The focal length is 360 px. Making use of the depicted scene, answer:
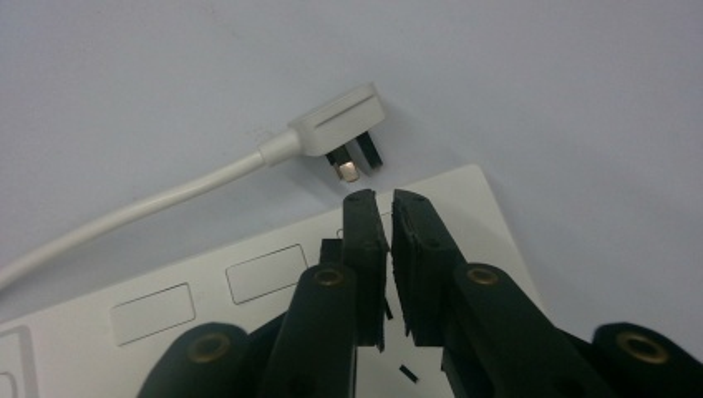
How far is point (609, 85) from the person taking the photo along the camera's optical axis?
0.586 feet

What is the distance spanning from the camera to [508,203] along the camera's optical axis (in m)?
0.165

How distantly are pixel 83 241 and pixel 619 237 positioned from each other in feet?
0.742

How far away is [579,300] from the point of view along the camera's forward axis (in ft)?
0.504

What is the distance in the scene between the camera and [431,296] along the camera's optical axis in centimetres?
7.5

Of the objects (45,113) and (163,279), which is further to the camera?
(45,113)

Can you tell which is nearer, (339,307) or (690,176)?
(339,307)

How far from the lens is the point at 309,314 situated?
6.0 cm

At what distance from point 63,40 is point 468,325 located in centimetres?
23.9

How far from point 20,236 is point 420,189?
18.1cm

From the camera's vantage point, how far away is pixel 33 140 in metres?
0.175

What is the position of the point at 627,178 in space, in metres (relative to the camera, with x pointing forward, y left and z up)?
(0.167, -0.129, 0.009)

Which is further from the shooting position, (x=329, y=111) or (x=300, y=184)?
(x=300, y=184)

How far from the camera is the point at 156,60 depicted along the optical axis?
18.6 cm

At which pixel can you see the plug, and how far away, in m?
(337, 126), 0.138 m

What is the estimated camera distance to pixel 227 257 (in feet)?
0.444

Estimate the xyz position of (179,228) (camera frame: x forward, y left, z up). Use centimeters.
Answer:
(16.4, 7.8, -1.3)

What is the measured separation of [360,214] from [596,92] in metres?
0.160
